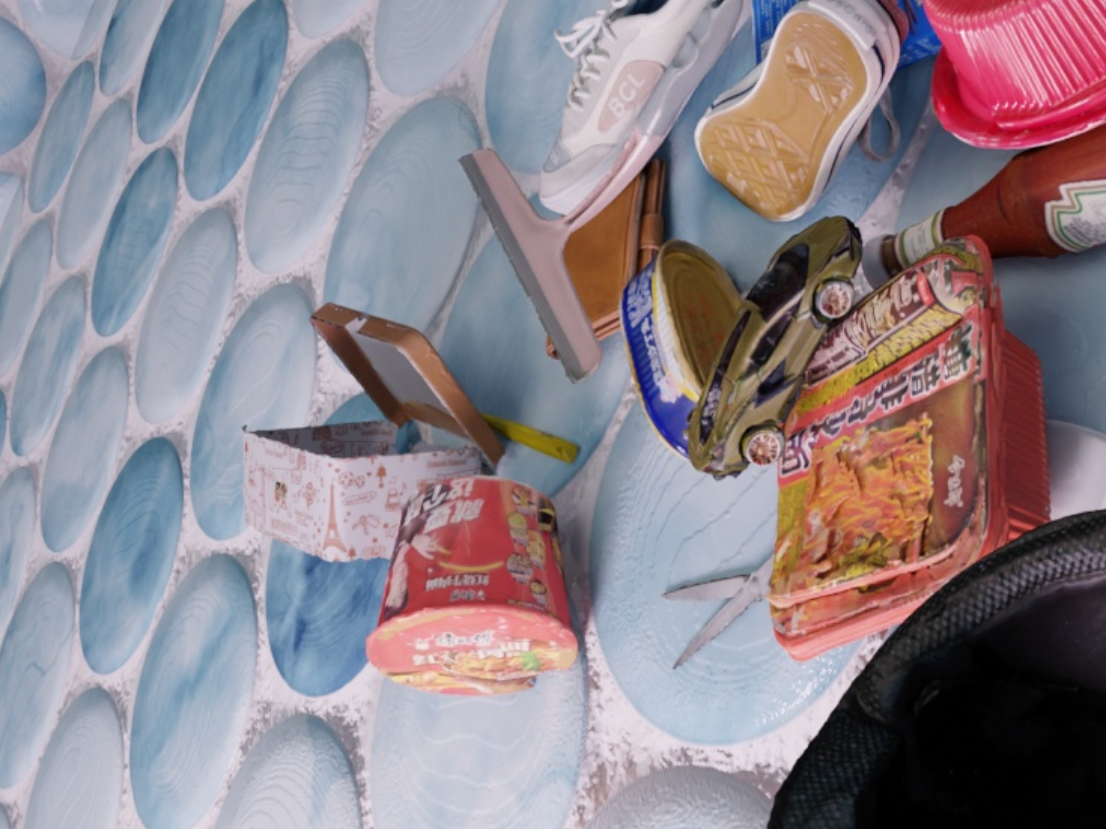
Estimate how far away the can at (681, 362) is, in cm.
86.8
